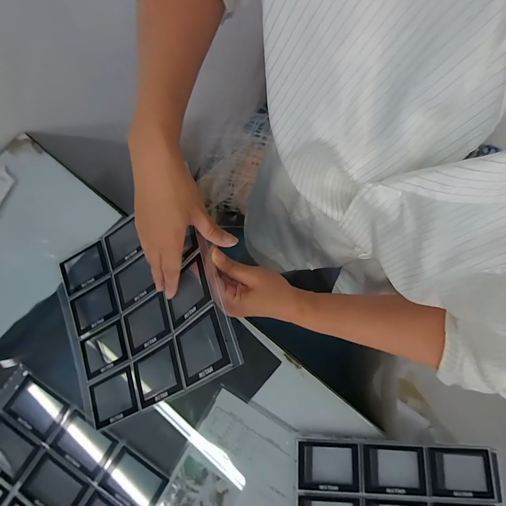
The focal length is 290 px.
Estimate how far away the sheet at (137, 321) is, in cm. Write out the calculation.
Edges: (107, 232), (171, 397)
Physical size: about 24.3 cm
Size in the image = sqrt((171 - 107)^2 + (397 - 232)^2) = 177 px
Depth = focal length * physical size / size in the image = 290 * 24.3 / 177 = 39.8 cm
